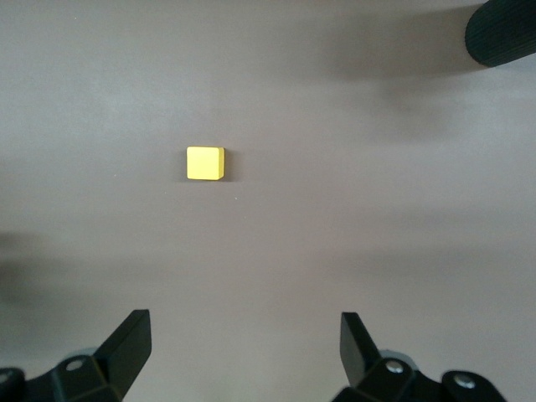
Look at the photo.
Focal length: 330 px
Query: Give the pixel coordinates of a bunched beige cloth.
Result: not in the image
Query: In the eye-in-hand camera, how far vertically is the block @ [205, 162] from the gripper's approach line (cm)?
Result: 8.1 up
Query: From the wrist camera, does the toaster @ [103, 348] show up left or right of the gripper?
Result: not in view
